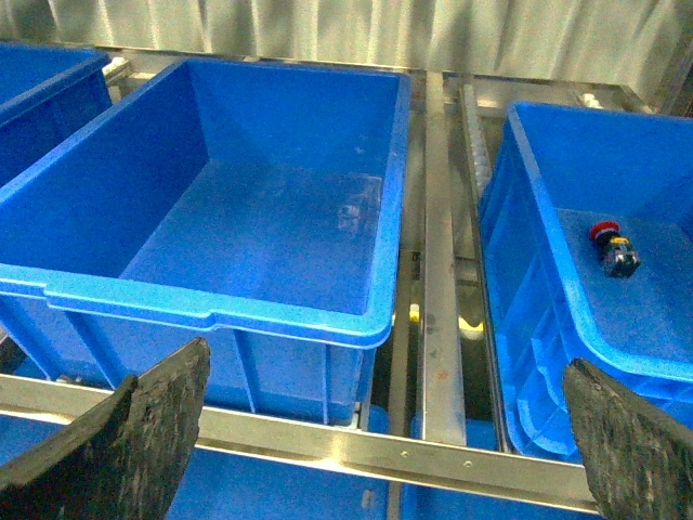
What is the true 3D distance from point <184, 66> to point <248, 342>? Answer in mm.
approx. 519 millimeters
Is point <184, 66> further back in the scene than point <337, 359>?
yep
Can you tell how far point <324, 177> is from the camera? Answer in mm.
approx. 735 millimeters
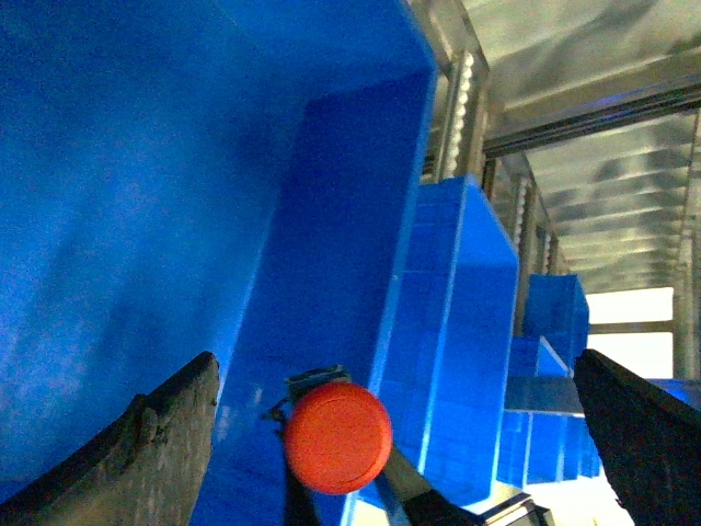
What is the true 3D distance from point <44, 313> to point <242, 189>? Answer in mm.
approx. 186 millimeters
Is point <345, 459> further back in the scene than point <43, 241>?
nope
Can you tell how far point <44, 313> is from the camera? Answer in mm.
approx. 264 millimeters
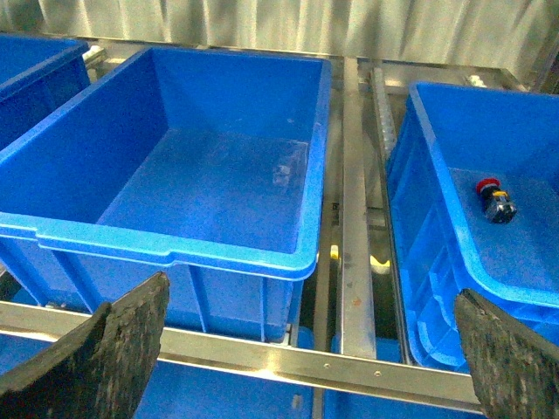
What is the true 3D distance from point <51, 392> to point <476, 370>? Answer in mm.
approx. 100 millimeters
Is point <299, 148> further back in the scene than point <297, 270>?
yep
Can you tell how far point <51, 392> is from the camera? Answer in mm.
approx. 63 millimeters
